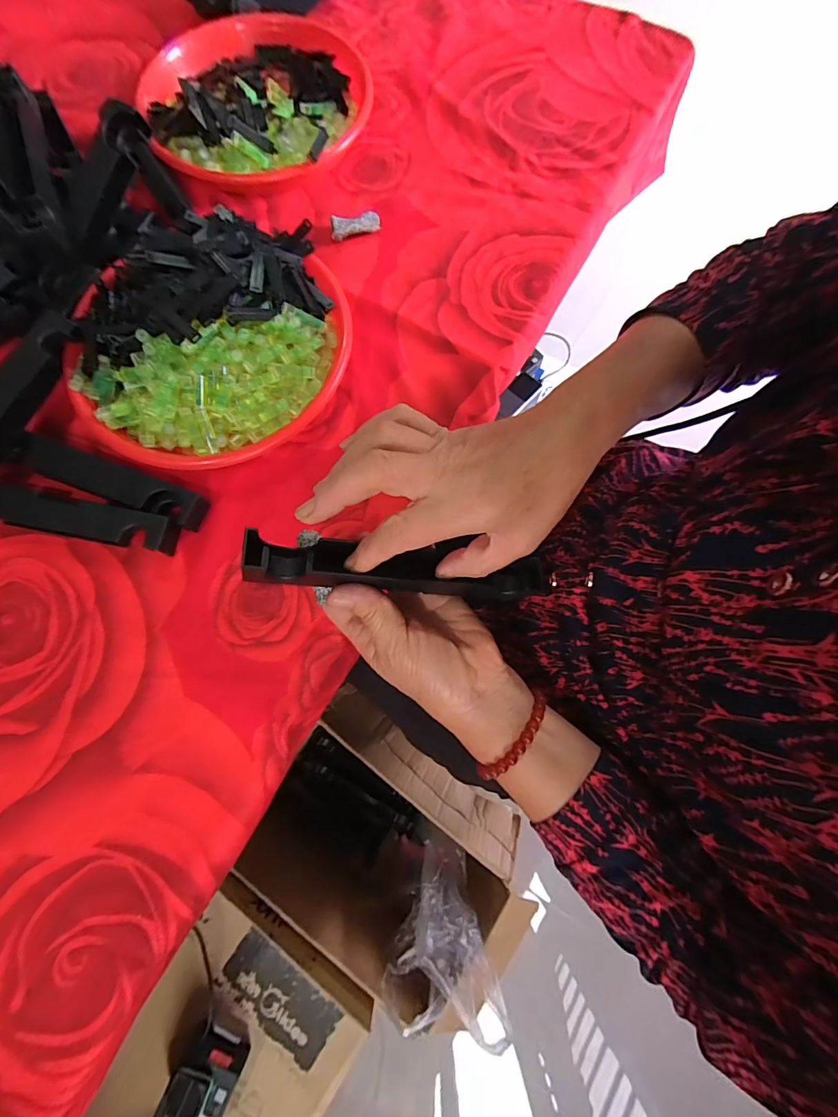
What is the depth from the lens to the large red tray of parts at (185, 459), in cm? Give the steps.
Opposite edges: (78, 421), (352, 314)
Actual size across the view: about 25.9 cm
Size in the image = sqrt((352 - 78)^2 + (421 - 314)^2) = 294 px
Focal length: about 430 px
Distance = focal length * actual size / size in the image = 430 * 25.9 / 294 = 37.9 cm
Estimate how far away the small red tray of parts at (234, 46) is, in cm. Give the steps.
Opposite edges: (134, 104), (372, 104)
Actual size across the view: about 25.6 cm
Size in the image = 372 - 134 = 238 px
Distance = focal length * actual size / size in the image = 430 * 25.6 / 238 = 46.3 cm
